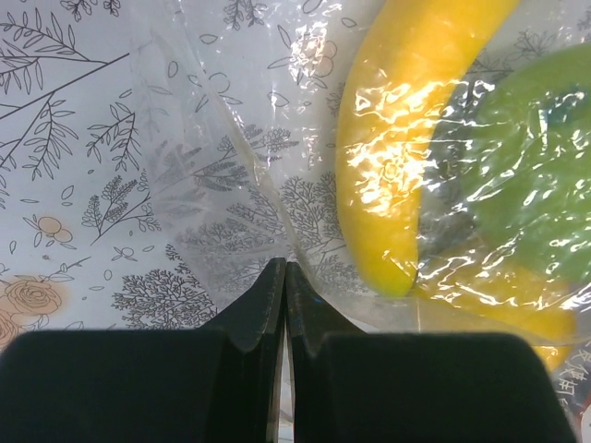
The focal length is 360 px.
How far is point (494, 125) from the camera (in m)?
0.156
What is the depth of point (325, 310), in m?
0.090
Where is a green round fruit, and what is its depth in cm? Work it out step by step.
Position in the image: (526, 177)
Edges: (526, 66), (526, 266)
Size in the image = 266 - 66 = 200 px
Actual size: about 9.6 cm
Depth = focal length * actual size / size in the image = 360 * 9.6 / 200 = 17.3 cm
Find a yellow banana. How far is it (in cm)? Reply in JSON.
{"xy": [421, 45], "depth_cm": 11.9}
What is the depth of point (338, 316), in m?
0.087
